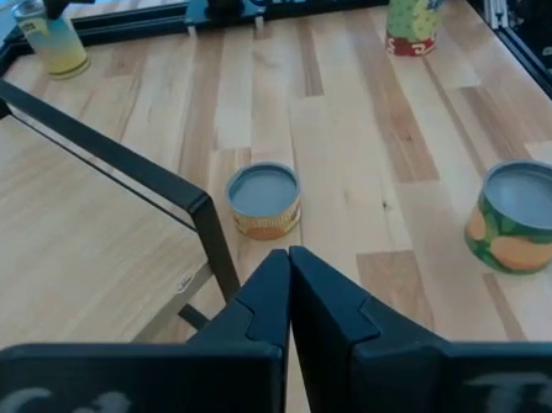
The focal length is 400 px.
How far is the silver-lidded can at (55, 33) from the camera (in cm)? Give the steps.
True size ≈ 6.3 cm
Endpoints: (33, 48), (71, 24)
Size in pixels = √((71 - 33)² + (48 - 24)²) = 45 px
Depth = focal length × true size / size in pixels = 400 × 6.3 / 45 = 56.0 cm
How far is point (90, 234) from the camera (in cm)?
18.7
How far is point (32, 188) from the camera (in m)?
0.21
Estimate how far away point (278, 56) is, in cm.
55.1
